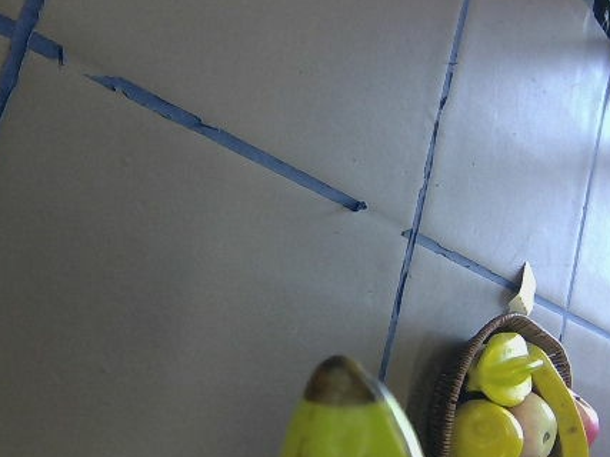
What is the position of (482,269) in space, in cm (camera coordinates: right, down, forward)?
(19.3, 4.4, 73.2)

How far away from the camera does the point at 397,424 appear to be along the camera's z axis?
0.854ft

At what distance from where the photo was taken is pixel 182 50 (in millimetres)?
421

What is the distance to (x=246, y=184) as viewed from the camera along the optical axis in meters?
0.468

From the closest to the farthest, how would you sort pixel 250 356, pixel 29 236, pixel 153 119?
1. pixel 29 236
2. pixel 153 119
3. pixel 250 356

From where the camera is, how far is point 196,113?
433 mm

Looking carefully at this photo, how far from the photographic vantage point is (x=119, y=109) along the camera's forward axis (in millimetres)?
390

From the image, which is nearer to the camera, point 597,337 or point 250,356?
point 250,356

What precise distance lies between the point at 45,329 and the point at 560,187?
2.319ft

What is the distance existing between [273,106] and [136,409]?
0.753ft

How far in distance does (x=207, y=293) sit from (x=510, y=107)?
46.3cm

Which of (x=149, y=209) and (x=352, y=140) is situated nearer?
(x=149, y=209)

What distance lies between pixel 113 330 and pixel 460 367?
0.357 meters

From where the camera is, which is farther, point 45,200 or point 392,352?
point 392,352

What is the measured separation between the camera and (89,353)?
386 millimetres

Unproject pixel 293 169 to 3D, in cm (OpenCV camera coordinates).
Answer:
(-0.9, -4.5, 50.3)

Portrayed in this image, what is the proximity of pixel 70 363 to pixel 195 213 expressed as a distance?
0.401ft

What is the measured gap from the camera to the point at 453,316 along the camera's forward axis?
69.1 cm

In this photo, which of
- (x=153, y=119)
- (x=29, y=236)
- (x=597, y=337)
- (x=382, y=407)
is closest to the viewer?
(x=382, y=407)

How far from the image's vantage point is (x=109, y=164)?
1.270 ft

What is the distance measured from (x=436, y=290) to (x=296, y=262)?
0.208m

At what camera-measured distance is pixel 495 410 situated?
646 millimetres

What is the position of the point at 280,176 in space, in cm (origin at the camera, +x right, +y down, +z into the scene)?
(-1.8, -3.9, 49.3)
